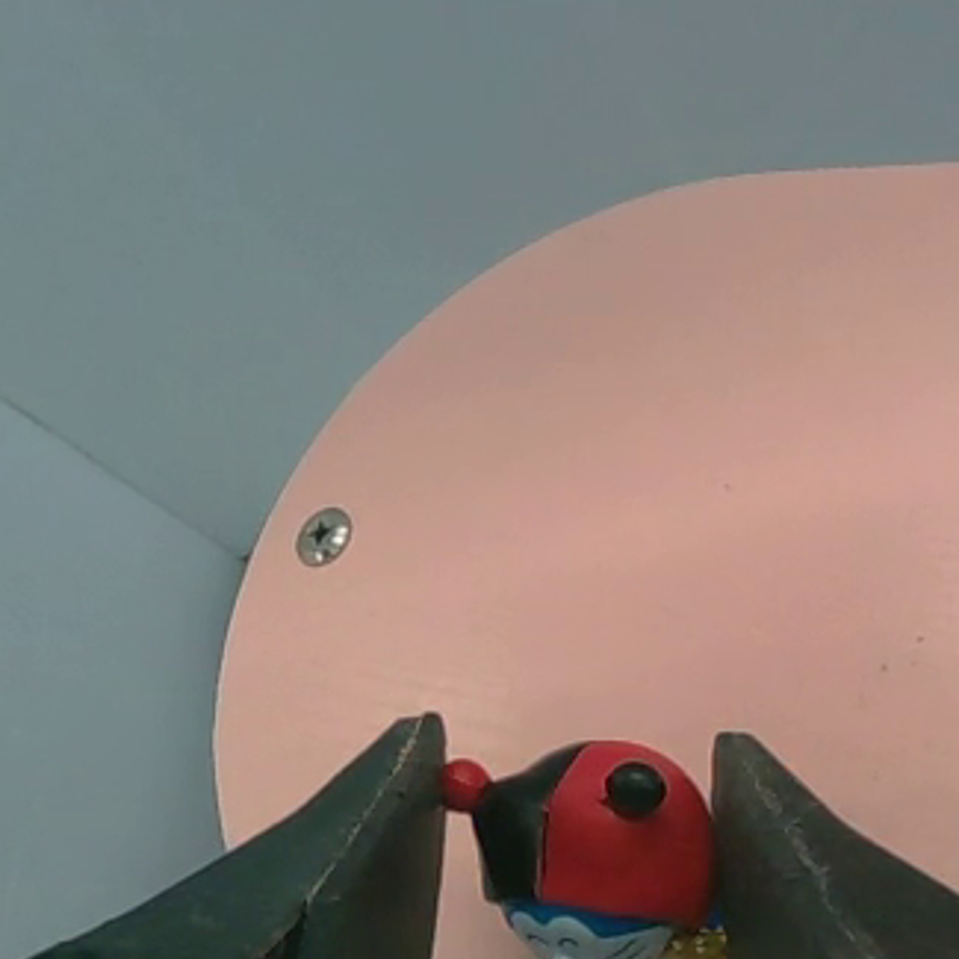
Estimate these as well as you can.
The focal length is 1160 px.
Distance from the fingertips to the small figurine: 2.0 cm.
